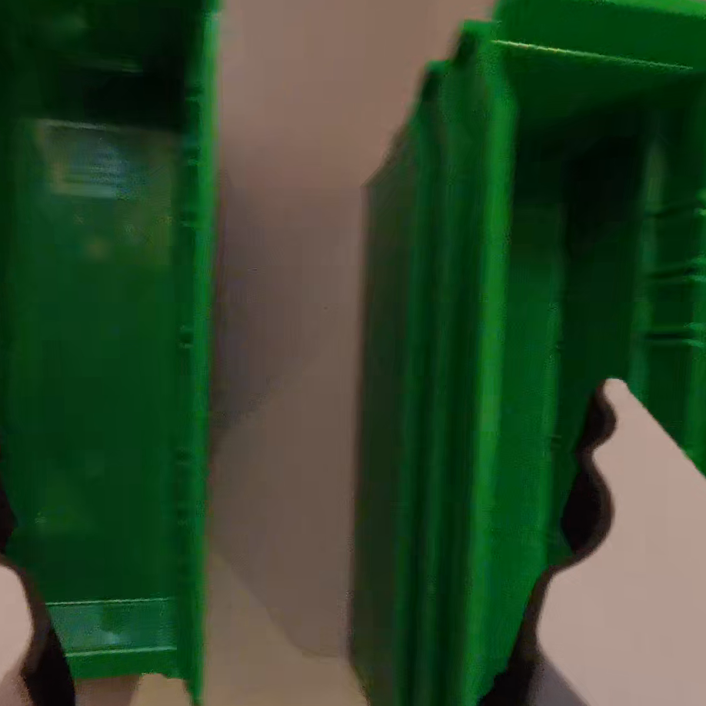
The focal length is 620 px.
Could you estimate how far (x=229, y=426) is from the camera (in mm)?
316

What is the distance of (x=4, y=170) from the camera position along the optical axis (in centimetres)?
28.3

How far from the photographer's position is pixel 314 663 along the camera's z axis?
32.5 cm

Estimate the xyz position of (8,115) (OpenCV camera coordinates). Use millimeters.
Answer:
(-164, -108, 287)

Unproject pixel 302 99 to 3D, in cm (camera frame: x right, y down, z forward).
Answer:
(-3.0, -12.7, 33.4)

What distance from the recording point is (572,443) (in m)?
0.304

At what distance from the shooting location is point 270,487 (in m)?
0.322

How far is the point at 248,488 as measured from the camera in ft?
1.044

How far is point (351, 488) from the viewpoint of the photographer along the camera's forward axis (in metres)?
0.334

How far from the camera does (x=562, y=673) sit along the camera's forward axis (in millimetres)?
66

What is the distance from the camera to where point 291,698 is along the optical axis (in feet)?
1.051
